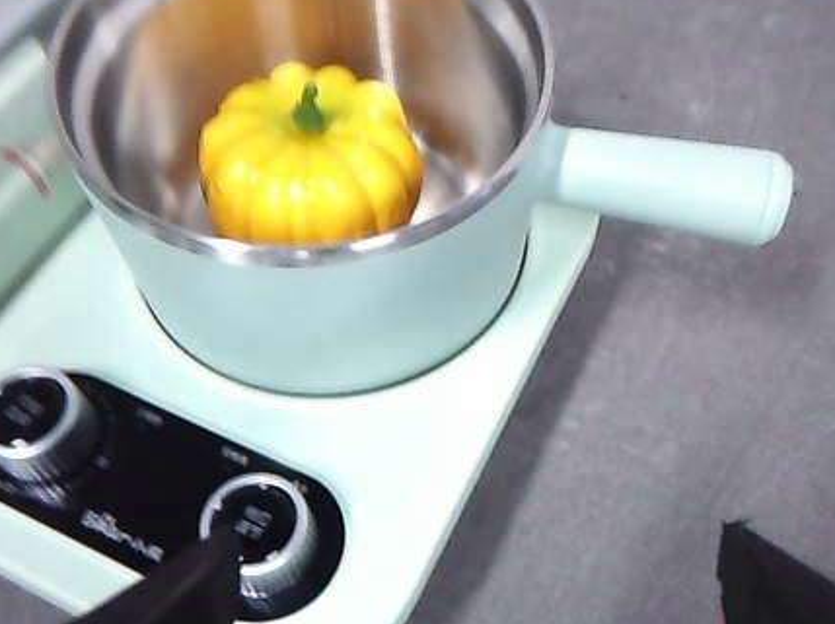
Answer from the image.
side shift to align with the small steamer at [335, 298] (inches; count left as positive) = +1.7
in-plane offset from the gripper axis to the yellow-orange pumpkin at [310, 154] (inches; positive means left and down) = [+2.3, -0.9]
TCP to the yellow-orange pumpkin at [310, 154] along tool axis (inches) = 7.9
